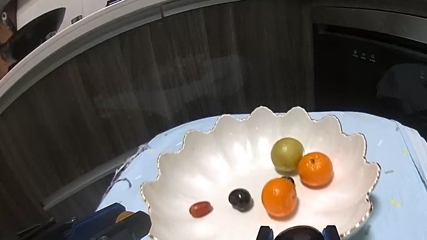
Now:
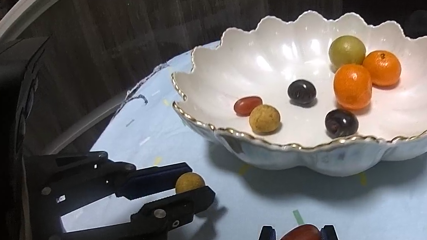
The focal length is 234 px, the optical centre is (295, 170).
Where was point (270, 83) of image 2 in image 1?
[223, 183]
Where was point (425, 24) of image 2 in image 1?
[386, 92]
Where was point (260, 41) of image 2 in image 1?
[217, 140]
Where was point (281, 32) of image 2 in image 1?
[235, 132]
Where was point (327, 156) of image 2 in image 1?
out of view
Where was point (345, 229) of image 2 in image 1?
out of view
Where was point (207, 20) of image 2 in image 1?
[186, 95]
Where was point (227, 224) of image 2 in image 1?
out of view
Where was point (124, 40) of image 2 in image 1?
[113, 112]
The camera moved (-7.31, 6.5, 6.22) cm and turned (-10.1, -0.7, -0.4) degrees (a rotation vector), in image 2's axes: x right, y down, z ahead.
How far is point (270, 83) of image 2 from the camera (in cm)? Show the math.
In image 1: (223, 183)
Lens distortion: too large to triangulate
Depth by eye ≈ 27.5 cm
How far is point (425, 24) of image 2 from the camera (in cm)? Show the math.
In image 1: (386, 92)
Lens distortion: too large to triangulate
Depth by eye ≈ 38.7 cm
